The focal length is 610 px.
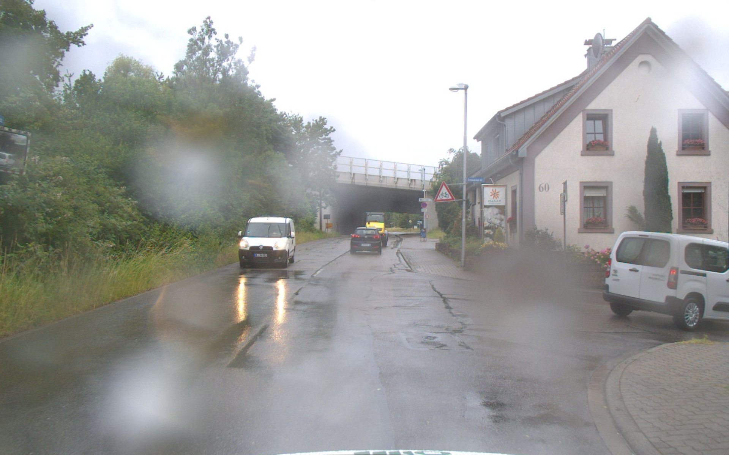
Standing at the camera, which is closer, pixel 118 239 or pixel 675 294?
pixel 675 294

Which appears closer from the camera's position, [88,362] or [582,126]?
[88,362]

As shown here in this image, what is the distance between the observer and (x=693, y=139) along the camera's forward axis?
86.8ft

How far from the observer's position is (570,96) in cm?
2301

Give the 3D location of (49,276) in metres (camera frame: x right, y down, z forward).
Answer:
(-5.44, 0.86, 10.39)

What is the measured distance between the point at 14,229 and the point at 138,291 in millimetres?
3115

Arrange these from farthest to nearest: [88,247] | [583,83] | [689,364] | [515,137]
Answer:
1. [515,137]
2. [583,83]
3. [88,247]
4. [689,364]

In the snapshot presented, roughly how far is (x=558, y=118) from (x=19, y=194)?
61.4 feet

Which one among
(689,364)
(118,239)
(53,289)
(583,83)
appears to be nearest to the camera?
(689,364)

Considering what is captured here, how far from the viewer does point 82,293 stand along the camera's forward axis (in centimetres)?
1097

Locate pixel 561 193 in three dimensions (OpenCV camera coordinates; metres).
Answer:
(7.29, -1.10, 23.35)

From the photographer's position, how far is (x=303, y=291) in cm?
1385

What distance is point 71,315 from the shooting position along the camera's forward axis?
9766 millimetres

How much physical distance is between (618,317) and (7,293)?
11.0m

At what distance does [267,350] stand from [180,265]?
10.2 meters

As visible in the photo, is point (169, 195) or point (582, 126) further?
point (582, 126)

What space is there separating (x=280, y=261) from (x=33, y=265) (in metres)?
11.4

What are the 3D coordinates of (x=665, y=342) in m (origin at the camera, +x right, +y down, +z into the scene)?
(4.51, 1.72, 9.36)

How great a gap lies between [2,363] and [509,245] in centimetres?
2101

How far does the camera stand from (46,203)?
1114cm

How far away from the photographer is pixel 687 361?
7322mm

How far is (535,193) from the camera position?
2328 centimetres

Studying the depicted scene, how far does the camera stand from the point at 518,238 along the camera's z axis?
2455cm
